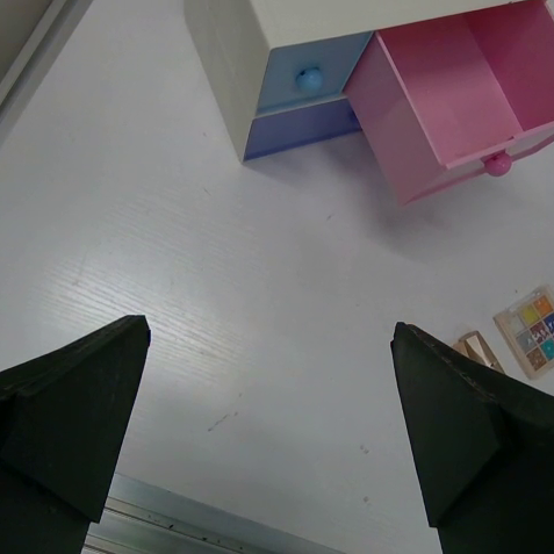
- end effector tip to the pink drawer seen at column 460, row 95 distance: 33 centimetres
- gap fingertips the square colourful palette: 40 centimetres
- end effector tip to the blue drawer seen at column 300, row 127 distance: 29 centimetres
